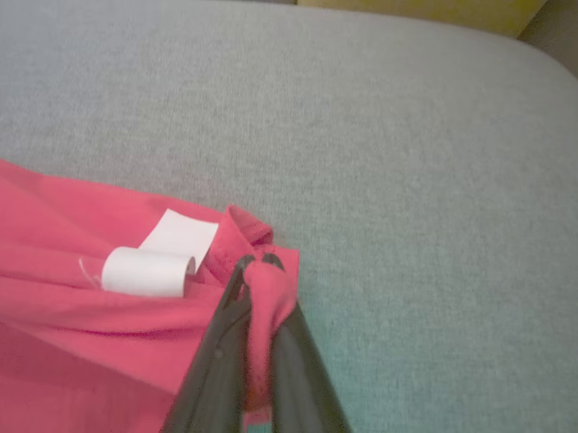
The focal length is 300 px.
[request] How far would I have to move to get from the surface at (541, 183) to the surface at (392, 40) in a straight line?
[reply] 17.3 centimeters
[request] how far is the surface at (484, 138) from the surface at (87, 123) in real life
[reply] 28.1 centimeters
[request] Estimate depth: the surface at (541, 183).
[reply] 22.7 centimeters
